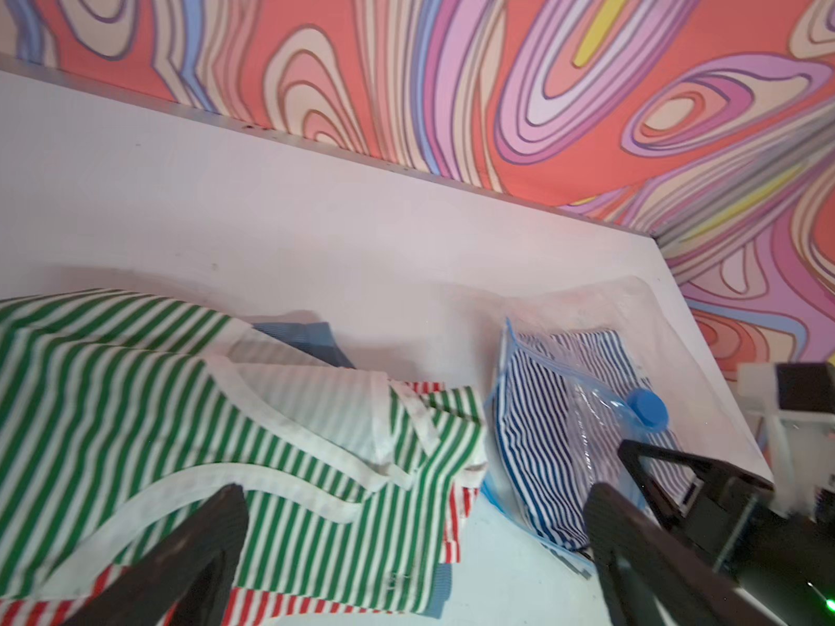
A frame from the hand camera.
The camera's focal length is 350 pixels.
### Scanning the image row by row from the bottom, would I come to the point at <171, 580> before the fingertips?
Yes.

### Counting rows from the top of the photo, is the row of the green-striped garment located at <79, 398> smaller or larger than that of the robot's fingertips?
The row number is smaller for the green-striped garment located at <79, 398>.

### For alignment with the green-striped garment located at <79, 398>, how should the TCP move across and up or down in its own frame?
Move 17.8 cm to the left and 3.7 cm down.

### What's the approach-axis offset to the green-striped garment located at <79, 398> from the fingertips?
8.4 cm.

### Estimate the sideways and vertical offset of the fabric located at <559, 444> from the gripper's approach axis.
In the gripper frame, pointing the fingers straight at the fabric located at <559, 444> calls for a shift of 15.7 cm to the right and 20.4 cm down.

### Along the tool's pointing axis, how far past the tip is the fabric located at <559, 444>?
About 21.1 cm, forward only.

